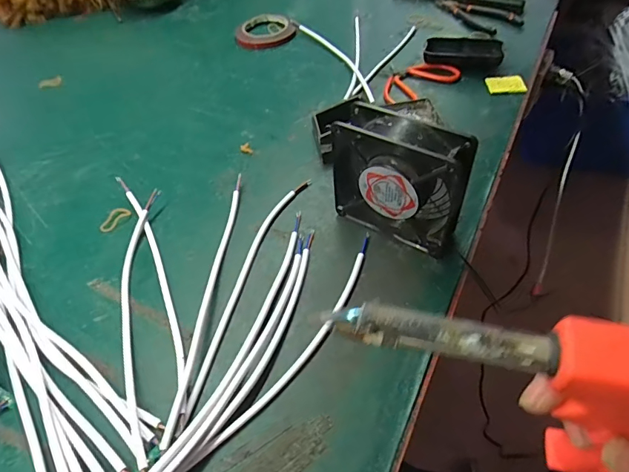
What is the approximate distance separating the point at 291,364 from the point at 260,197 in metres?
0.207

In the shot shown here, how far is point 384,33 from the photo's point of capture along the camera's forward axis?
73.0 cm

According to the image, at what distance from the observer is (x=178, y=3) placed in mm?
896

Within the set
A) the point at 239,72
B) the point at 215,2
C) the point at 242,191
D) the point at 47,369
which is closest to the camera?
the point at 47,369

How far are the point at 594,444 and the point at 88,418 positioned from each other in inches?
13.55

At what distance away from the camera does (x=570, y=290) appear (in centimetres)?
127.1

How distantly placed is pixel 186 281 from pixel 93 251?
0.407 feet

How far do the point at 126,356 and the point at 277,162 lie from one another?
281mm

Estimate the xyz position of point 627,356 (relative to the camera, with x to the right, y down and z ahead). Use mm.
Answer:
(116, 45, 156)

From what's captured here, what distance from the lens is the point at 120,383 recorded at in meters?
0.344

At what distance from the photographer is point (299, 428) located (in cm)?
32.2

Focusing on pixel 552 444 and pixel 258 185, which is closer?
pixel 552 444

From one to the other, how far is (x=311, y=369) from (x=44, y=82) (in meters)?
0.670

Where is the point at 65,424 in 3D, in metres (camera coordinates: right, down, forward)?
(-0.195, 0.147, 0.329)

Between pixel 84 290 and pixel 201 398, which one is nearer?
pixel 201 398

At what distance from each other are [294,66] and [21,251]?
46.5 centimetres

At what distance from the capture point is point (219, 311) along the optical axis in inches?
15.37

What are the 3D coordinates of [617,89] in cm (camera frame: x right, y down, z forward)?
(92.2, -44.6, 128.0)

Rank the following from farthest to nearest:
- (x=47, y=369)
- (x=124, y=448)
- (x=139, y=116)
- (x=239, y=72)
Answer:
(x=239, y=72)
(x=139, y=116)
(x=47, y=369)
(x=124, y=448)

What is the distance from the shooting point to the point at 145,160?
548 millimetres

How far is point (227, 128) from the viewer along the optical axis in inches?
22.81

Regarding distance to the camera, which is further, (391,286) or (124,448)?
(391,286)

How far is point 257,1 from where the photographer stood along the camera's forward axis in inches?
34.96
